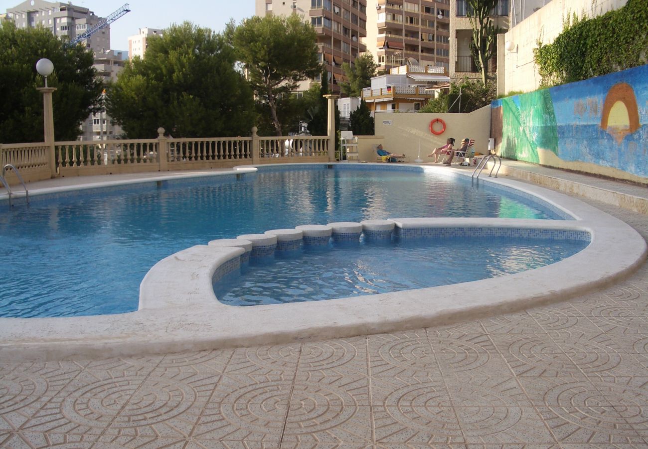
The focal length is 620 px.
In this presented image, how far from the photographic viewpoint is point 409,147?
24172 millimetres

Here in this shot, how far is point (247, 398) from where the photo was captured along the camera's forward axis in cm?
295

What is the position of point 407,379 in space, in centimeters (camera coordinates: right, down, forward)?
(43, 79, 316)

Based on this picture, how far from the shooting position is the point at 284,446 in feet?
8.27

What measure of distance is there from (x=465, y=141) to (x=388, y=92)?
42.4m

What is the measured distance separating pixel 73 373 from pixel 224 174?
14.7 meters

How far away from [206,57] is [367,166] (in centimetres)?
927

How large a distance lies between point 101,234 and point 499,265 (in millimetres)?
5530

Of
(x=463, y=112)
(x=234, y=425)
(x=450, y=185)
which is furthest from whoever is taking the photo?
(x=463, y=112)

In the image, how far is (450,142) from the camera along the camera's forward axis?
21.7 meters

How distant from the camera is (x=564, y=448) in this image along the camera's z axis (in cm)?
248

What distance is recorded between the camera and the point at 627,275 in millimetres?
5355

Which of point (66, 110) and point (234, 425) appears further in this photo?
point (66, 110)

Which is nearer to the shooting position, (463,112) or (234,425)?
(234,425)

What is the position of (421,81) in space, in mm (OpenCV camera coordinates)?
(10077, -14692, 64188)

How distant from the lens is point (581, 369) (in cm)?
328

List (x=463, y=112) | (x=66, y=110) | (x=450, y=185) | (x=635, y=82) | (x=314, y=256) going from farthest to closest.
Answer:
(x=463, y=112) > (x=66, y=110) > (x=450, y=185) > (x=635, y=82) > (x=314, y=256)

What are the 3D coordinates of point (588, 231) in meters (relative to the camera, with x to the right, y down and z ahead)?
(3.26, 0.09, 7.69)

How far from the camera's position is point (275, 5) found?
7544 cm

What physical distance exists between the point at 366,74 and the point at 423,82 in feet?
31.6

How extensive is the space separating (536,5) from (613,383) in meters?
29.8

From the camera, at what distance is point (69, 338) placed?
3.57 m

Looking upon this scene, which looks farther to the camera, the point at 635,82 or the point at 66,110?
the point at 66,110
